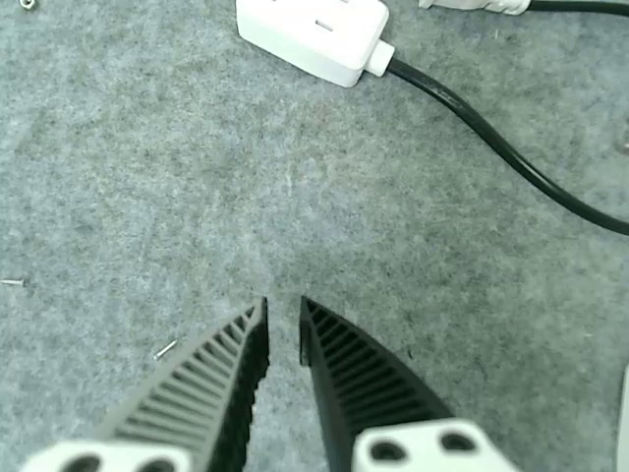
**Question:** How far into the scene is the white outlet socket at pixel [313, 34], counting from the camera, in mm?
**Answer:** About 135 mm.

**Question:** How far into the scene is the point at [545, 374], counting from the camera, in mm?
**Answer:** About 143 mm.

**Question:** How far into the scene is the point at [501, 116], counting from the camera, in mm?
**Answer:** About 150 mm.

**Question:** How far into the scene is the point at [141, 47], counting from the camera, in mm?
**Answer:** About 153 mm.

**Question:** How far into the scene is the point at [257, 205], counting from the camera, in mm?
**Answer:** About 146 mm.

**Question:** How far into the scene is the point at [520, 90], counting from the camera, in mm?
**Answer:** About 150 mm.

